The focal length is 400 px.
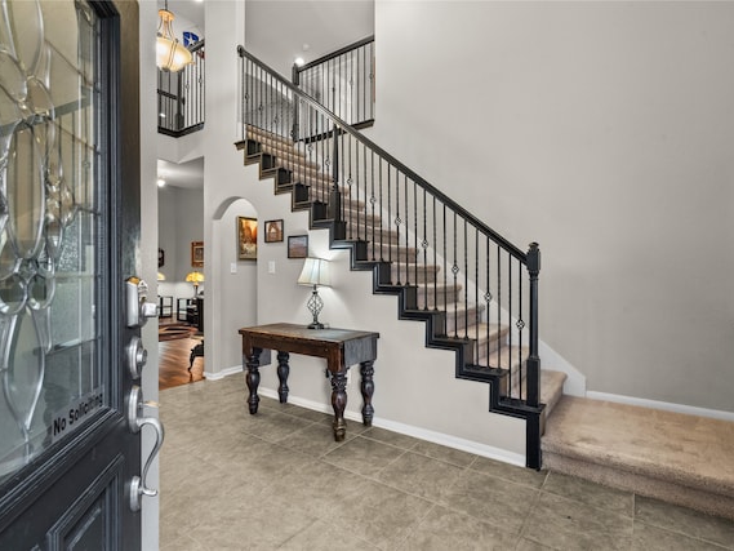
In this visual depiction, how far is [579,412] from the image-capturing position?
3.01 metres

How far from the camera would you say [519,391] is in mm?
2812

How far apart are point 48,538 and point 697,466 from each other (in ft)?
9.35

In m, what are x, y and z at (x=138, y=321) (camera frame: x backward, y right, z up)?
(-0.89, -0.49, -0.10)

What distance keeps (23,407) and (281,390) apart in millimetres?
3398

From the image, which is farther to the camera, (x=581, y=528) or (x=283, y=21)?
(x=283, y=21)

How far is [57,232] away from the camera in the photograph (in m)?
0.72

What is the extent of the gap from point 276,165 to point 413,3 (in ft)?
7.84

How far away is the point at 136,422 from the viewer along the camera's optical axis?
0.90 m

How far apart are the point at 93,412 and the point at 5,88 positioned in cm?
56

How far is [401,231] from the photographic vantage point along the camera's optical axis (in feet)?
14.7

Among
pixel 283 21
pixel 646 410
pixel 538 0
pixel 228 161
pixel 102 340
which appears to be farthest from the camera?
pixel 283 21

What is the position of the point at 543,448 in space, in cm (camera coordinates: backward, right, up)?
(-251, 114, -111)

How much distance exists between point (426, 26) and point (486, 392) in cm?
385

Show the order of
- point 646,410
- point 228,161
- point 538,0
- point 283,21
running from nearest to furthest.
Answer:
point 646,410, point 538,0, point 228,161, point 283,21

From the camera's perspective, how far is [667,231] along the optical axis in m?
3.06

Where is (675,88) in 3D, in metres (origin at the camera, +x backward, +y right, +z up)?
(-3.02, 2.42, 1.46)

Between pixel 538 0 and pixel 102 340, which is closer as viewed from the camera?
pixel 102 340

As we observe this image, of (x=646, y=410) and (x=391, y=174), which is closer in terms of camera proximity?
(x=646, y=410)

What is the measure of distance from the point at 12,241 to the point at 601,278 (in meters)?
3.70

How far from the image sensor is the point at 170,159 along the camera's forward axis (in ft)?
18.5

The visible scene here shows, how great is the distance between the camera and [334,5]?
583 cm

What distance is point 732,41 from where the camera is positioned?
111 inches
